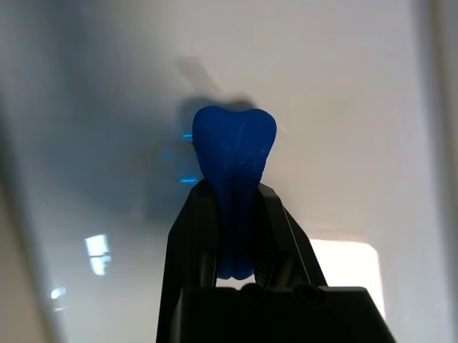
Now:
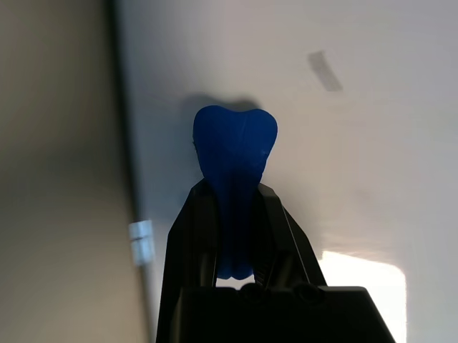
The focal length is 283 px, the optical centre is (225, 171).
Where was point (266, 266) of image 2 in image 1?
on the gripper
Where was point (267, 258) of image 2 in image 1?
on the gripper
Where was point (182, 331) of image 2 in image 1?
on the gripper
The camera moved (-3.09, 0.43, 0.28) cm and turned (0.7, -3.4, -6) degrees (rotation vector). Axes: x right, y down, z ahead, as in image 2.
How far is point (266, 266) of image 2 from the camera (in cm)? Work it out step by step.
In image 1: it moves with the camera, so can't triangulate
Depth: about 9.6 cm
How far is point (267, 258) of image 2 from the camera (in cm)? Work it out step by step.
In image 1: it moves with the camera, so can't triangulate
Depth: about 9.5 cm
